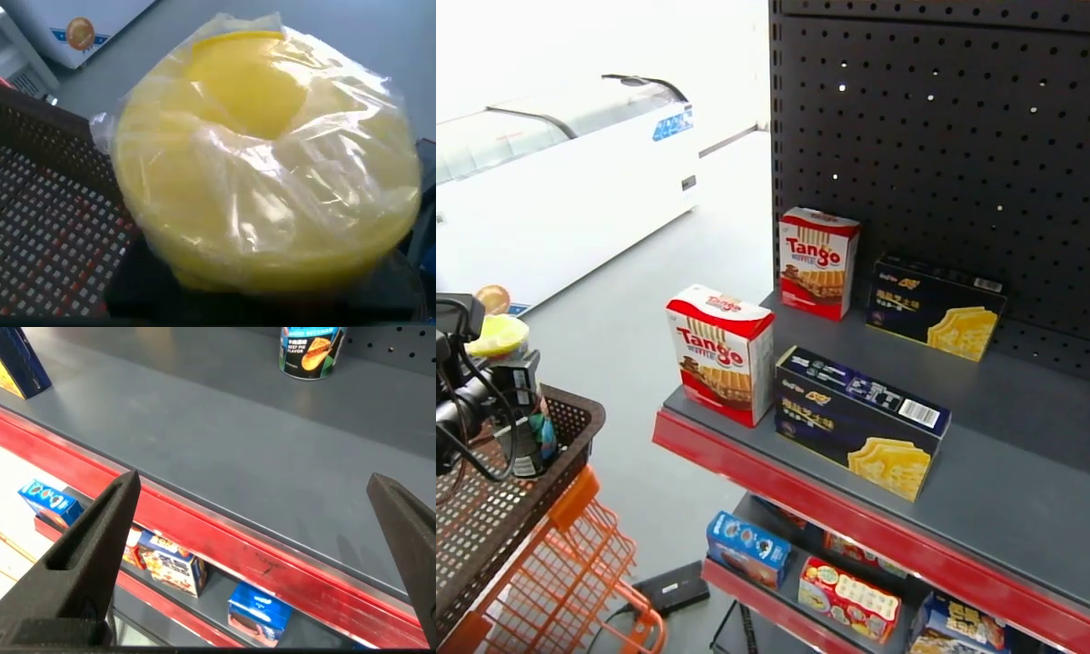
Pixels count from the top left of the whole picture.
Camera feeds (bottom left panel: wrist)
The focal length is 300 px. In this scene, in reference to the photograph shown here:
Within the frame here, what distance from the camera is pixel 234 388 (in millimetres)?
356

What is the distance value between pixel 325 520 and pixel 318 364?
213mm

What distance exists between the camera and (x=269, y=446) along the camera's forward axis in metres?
0.30

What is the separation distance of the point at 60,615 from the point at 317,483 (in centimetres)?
24.4

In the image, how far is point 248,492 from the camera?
0.880 feet

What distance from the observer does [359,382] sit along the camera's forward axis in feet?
1.16

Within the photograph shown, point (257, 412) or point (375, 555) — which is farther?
point (257, 412)

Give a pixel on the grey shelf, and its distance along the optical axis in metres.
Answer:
(309,445), 0.299 metres

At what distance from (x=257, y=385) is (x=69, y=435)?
8.65 inches

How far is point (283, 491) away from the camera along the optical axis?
26.7 centimetres

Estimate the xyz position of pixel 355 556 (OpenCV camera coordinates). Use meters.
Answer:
(0.105, 0.051, 0.217)

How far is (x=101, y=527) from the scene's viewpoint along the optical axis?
0.09 m

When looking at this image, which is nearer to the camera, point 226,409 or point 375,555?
point 375,555

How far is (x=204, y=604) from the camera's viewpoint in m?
0.59

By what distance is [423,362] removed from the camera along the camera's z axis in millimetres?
374

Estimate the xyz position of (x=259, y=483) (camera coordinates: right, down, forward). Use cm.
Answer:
(3.9, -0.6, 27.4)

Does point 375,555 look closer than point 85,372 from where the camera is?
Yes

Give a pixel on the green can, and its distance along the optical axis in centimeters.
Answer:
[311,348], 34.4 centimeters

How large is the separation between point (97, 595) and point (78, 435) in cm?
28.0
